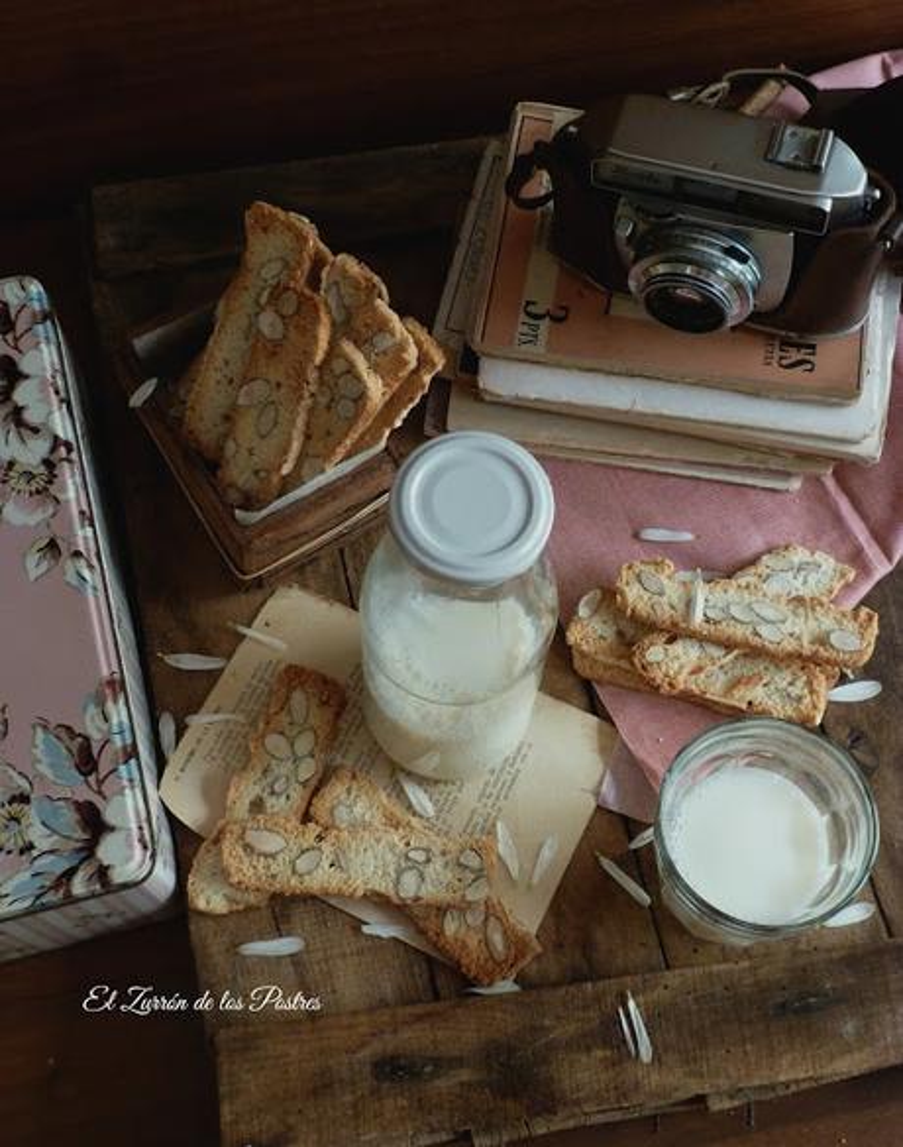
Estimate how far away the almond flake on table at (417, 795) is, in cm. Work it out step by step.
Endpoints: (400, 771), (428, 819)
Real span ≈ 2.7 cm
Span in the image = √((428 - 400)² + (819 - 771)²) = 56 px
Focal length ≈ 1360 px
Depth = focal length · real span / span in the image = 1360 · 2.7 / 56 = 65.6 cm
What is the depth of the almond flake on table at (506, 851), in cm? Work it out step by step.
Endpoints: (496, 824), (518, 880)
Real span ≈ 2.9 cm
Span in the image = √((518 - 496)² + (880 - 824)²) = 60 px
Depth = focal length · real span / span in the image = 1360 · 2.9 / 60 = 65.7 cm
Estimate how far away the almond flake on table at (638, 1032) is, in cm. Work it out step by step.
Endpoints: (630, 992), (647, 1064)
Real span ≈ 3.4 cm
Span in the image = √((647 - 630)² + (1064 - 992)²) = 74 px
Depth = focal length · real span / span in the image = 1360 · 3.4 / 74 = 62.5 cm
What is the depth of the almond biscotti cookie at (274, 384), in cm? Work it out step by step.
Endpoints: (305, 287), (245, 508)
Real span ≈ 11.0 cm
Span in the image = √((305 - 245)² + (508 - 287)²) = 229 px
Depth = focal length · real span / span in the image = 1360 · 11.0 / 229 = 65.3 cm
